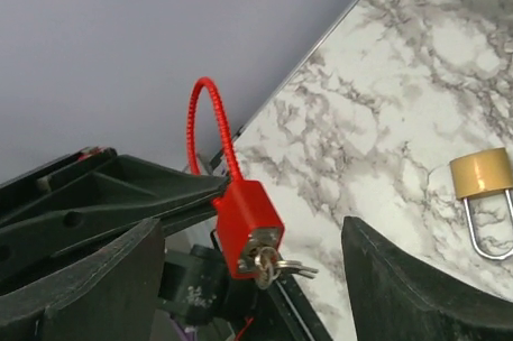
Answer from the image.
How far are the gripper fingertips from the small red plastic lock block? I need it in meters. Return JSON.
Answer: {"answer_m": 0.033}
Do you know how far the fingertips are from the brass padlock? I need it in meters. Return JSON.
Answer: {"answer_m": 0.376}
